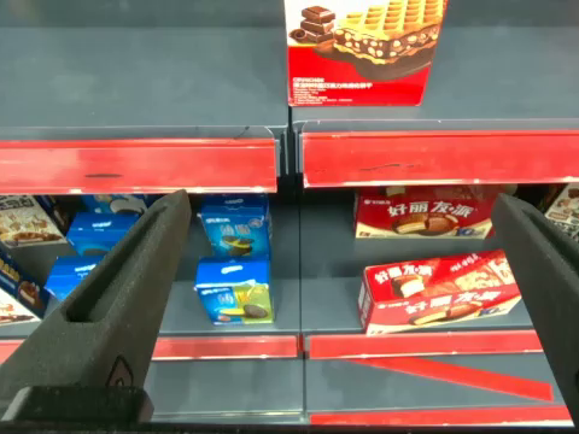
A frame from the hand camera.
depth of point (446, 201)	626 mm
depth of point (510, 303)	580 mm
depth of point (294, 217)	749 mm
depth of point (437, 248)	690 mm
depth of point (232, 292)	555 mm
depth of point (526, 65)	323 mm
